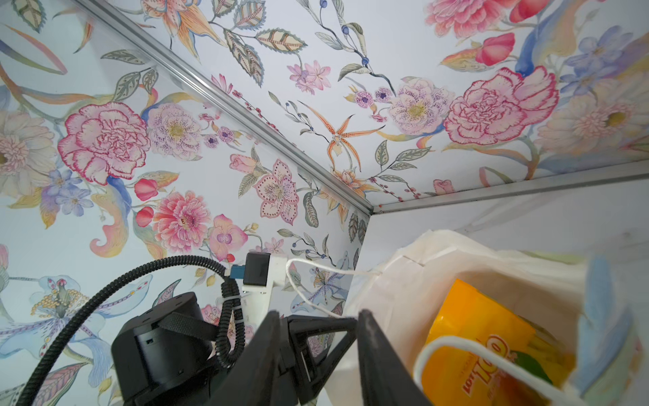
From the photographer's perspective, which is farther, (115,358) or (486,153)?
(486,153)

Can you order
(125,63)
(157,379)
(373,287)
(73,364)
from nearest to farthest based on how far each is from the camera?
1. (157,379)
2. (373,287)
3. (73,364)
4. (125,63)

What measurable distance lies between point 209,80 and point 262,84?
0.529 ft

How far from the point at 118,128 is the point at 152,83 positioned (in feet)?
0.422

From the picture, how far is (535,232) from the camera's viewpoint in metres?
0.380

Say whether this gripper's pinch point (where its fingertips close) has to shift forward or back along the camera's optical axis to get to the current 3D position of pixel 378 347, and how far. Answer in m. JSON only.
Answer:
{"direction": "back", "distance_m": 0.024}

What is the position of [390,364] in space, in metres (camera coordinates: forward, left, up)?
(0.065, -0.021, -0.046)

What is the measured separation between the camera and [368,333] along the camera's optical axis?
0.254 ft

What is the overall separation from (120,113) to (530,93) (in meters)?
0.768

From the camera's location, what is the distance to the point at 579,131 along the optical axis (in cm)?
34.8

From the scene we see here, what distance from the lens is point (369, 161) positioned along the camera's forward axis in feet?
1.991

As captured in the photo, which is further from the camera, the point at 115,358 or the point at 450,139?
the point at 450,139

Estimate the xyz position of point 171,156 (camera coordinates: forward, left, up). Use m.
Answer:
(0.537, 0.343, 0.079)

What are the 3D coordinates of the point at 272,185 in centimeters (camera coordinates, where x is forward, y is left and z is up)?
(65.6, 12.7, 1.9)

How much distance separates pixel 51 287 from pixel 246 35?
1.847ft

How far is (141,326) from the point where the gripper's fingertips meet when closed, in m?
0.187

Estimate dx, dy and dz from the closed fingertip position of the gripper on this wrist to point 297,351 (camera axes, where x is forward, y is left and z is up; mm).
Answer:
(133, 18, -99)

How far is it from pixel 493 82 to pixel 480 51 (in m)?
0.054

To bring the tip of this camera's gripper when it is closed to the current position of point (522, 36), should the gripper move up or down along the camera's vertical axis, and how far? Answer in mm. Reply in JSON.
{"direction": "up", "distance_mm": 237}

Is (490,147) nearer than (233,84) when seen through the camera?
Yes

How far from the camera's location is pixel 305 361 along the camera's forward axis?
0.233m

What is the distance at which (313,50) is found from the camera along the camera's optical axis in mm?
413

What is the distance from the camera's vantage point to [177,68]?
1.816ft

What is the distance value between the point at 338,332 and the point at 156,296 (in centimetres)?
43.4

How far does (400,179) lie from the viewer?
0.618 meters

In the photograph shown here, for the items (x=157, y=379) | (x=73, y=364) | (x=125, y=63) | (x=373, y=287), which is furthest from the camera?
(x=125, y=63)

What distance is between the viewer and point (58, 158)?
0.439 metres
